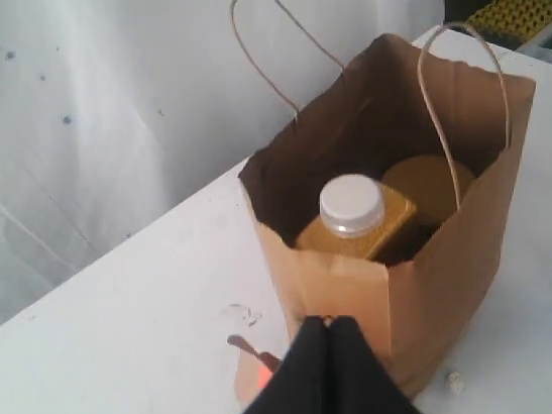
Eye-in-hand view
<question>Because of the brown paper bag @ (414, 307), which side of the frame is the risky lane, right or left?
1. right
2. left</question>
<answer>1</answer>
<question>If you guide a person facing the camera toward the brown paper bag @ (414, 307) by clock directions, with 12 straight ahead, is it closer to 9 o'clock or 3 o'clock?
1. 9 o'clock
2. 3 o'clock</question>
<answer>1</answer>
